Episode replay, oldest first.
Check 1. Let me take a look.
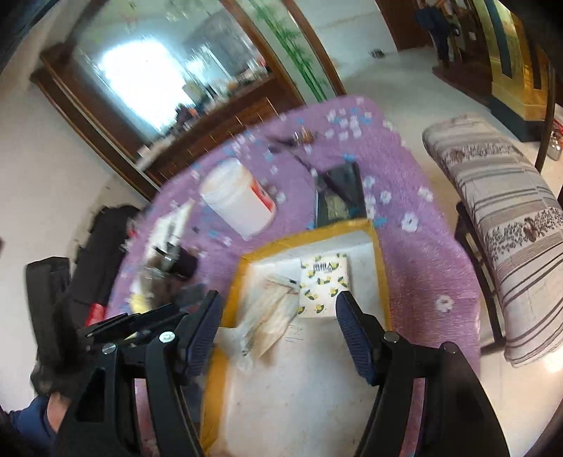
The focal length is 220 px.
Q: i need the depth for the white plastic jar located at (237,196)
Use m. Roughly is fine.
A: Somewhere near 0.31 m.
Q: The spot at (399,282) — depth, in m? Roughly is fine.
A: It's about 0.20 m away.
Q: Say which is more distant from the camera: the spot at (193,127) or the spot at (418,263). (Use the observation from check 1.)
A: the spot at (193,127)
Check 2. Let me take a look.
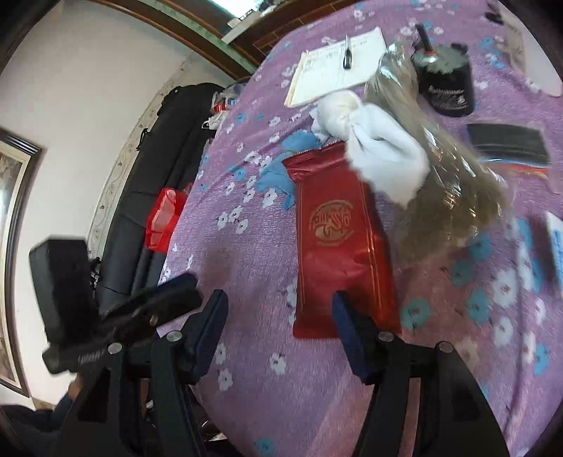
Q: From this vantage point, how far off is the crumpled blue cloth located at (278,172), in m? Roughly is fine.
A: That's 0.26 m.
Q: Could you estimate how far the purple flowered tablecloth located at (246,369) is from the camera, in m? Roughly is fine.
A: Maybe 0.19 m.
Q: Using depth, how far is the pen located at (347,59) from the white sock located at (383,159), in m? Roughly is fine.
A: ~0.27 m
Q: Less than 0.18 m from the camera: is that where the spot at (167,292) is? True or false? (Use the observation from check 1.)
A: False.
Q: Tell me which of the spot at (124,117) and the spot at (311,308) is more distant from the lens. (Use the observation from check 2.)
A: It's the spot at (124,117).
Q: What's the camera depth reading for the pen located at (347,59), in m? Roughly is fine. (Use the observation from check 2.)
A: I'd estimate 0.24 m.
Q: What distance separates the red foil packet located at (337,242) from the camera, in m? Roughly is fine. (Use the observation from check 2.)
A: 0.15 m, roughly.
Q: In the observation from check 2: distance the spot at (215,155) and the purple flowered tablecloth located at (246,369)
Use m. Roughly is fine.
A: Around 0.38 m, point to point.
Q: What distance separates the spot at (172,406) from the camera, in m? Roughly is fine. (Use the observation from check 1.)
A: That's 0.04 m.
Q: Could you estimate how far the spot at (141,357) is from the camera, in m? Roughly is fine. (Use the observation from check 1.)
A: Its depth is about 0.06 m.
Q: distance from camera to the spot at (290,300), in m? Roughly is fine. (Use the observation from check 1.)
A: About 0.25 m.
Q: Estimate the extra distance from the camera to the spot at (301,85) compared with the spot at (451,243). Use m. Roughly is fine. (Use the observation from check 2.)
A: by 0.18 m
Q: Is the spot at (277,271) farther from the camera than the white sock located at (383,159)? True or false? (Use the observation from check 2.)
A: True.
